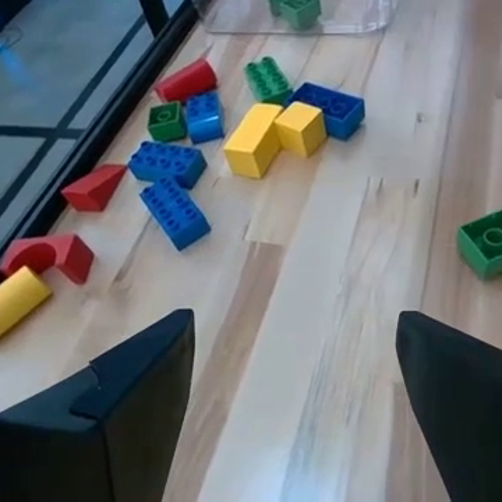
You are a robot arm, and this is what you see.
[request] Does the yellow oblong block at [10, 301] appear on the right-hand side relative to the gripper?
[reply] no
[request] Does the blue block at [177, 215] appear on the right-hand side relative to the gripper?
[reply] no
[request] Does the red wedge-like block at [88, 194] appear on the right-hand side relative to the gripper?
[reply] no
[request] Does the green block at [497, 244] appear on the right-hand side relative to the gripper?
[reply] yes
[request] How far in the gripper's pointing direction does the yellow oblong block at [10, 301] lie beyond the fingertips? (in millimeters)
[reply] That'd be 210 mm.
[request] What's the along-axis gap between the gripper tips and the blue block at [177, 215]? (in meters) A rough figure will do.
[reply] Roughly 0.25 m.
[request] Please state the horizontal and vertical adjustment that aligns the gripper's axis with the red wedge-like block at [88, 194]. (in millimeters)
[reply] It's 159 mm to the left and 29 mm down.
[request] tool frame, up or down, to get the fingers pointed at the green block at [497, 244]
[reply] To aim directly at the green block at [497, 244], the end effector must shift, in its own frame, down.
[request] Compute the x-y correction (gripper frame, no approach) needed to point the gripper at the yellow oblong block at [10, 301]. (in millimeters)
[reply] The sideways and vertical offset from the gripper's axis to the yellow oblong block at [10, 301] is 198 mm to the left and 94 mm down.
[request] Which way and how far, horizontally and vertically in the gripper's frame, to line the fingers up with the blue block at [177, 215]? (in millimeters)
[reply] The sideways and vertical offset from the gripper's axis to the blue block at [177, 215] is 74 mm to the left and 37 mm down.
